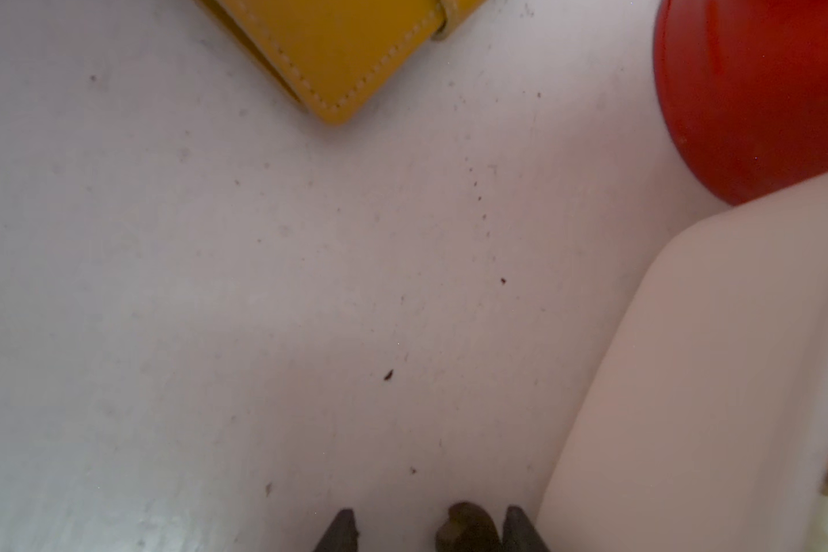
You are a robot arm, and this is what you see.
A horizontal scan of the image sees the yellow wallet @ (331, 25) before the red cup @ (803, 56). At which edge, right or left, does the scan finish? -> right
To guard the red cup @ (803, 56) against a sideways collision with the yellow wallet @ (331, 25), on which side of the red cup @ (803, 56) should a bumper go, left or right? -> left
